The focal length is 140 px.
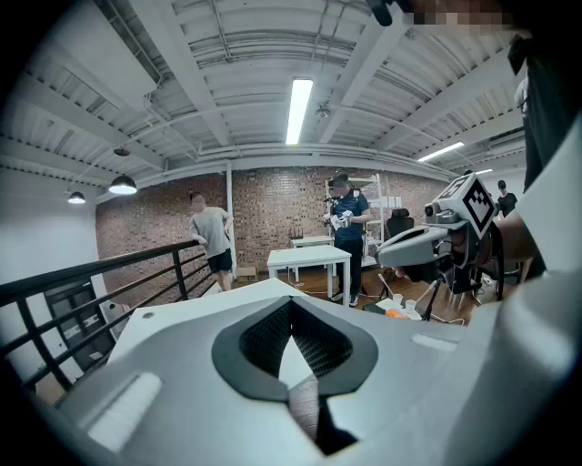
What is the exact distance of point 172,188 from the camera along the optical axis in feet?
8.428

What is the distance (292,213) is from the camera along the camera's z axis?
116.01 inches

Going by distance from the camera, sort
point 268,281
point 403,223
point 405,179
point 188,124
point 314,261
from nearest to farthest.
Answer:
point 268,281 < point 314,261 < point 188,124 < point 403,223 < point 405,179

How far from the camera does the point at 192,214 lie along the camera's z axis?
105.55 inches

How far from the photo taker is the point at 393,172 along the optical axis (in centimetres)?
322.8

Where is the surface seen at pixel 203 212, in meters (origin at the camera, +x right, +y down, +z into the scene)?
(-1.212, -0.237, 1.716)

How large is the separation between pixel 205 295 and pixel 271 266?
4.572 ft

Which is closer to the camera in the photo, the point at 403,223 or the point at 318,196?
the point at 403,223

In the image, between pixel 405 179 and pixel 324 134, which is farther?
pixel 405 179

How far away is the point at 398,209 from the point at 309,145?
6.908 ft

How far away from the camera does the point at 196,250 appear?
274.0cm

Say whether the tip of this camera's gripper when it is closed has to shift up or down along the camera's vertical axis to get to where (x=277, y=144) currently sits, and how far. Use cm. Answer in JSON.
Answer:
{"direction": "up", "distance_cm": 160.7}

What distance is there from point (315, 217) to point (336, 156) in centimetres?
158.5

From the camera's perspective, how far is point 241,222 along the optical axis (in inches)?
111.37

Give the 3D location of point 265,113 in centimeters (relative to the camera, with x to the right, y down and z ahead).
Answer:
(-41.0, -188.0, 180.8)

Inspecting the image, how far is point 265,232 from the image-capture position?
289.3 cm

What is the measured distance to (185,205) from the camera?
8.684 feet

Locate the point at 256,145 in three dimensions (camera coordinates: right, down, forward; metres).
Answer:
(-0.611, -1.538, 2.234)

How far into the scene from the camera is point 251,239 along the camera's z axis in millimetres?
2864

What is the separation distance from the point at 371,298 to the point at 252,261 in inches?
91.90

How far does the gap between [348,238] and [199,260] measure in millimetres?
3074

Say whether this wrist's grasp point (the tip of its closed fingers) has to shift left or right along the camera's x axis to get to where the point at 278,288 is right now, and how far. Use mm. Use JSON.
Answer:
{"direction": "left", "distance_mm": 71}

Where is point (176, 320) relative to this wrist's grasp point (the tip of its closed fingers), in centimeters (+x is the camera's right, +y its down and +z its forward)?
(-45.9, 31.0, 28.1)

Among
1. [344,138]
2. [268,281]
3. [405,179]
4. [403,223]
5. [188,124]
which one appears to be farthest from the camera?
[405,179]

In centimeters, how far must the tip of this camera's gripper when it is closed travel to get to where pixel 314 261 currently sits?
115.7

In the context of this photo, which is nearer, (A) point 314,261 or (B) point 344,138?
(A) point 314,261

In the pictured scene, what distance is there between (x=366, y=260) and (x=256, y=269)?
2270 mm
